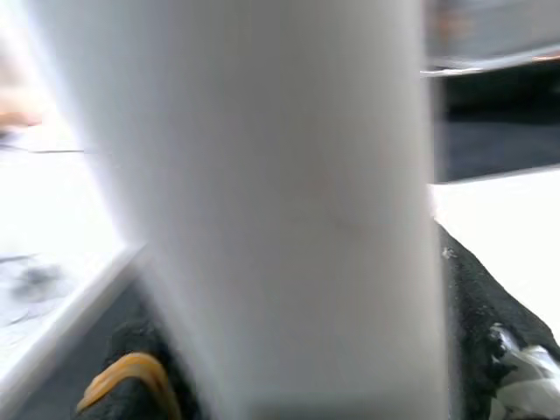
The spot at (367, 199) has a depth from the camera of 2 inches.
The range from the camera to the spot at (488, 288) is 3 inches.
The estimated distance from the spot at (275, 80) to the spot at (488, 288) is 2 inches.
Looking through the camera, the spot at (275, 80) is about 2 inches away.
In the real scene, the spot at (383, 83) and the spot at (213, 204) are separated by 1 inch, point to point.
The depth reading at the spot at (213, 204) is 2 inches.
